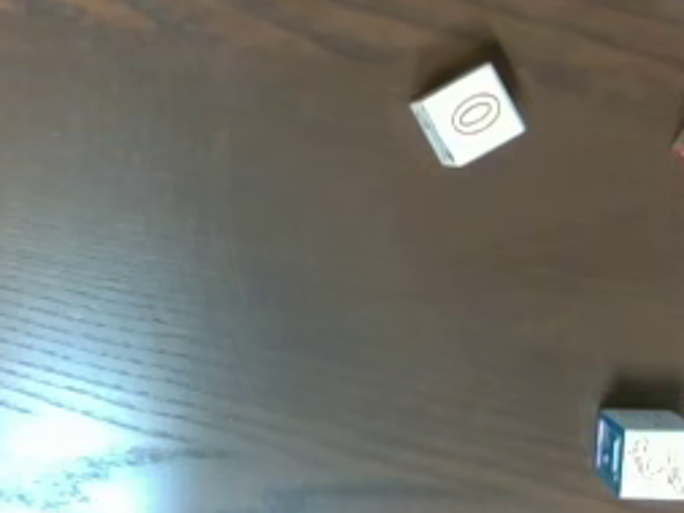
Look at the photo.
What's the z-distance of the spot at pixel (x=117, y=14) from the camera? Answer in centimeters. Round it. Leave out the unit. 37
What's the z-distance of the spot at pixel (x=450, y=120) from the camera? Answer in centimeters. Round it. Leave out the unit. 36
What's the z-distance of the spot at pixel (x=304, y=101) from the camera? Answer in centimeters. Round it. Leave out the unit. 38
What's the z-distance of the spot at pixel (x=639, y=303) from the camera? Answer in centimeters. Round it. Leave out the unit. 41
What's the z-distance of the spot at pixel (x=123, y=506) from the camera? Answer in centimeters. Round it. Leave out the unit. 40
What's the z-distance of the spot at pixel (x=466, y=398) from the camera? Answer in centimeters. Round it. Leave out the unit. 41
